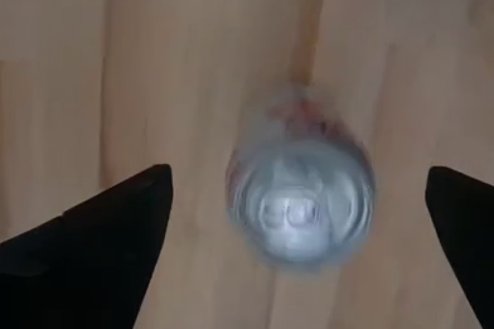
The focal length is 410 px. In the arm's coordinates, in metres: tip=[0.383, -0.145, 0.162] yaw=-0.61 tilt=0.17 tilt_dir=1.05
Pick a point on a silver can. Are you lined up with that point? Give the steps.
Silver can: pixel (299, 199)
Going straight down, the gripper lands at: (295, 144)
Error right in the picture ≈ 0.001 m
Error up in the picture ≈ -0.021 m
Picture right, in the arm's axes = (cos(yaw), sin(yaw)) = (cos(-0.61), sin(-0.61)) = (0.820, -0.573)
Picture up, in the arm's axes = (-sin(yaw), cos(yaw)) = (0.573, 0.820)
Move = error right × picture right + error up × picture up = 0.001 × (0.820, -0.573) + (-0.021) × (0.573, 0.820) = (-0.011, -0.018) m
Target = tip + move = (0.383, -0.145) + (-0.011, -0.018) = (0.372, -0.163) m
Distance to move = √((-0.011)² + (-0.018)²) = 0.021 m
Lined up (within 0.02 m)? 0.021 ≥ 0.02, so no
